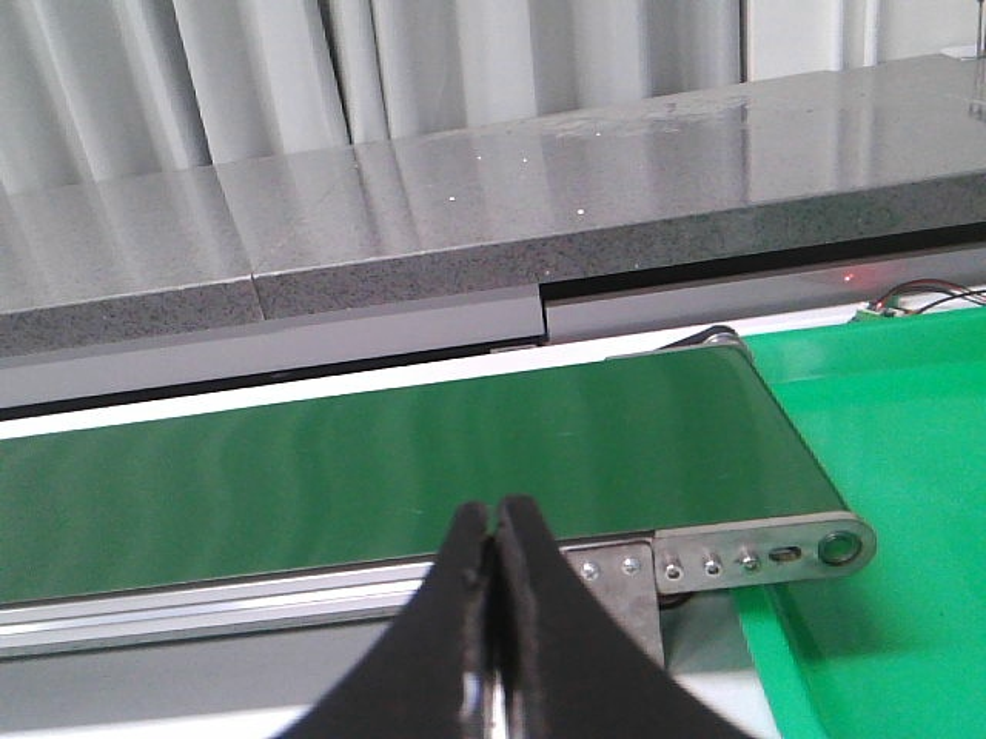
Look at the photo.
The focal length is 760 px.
Along the approach axis, how far is the green conveyor belt located at (387, 464) ahead of the jaws? No need to be exact.
Around 23 centimeters.
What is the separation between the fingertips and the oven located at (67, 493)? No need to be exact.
I don't see an oven.
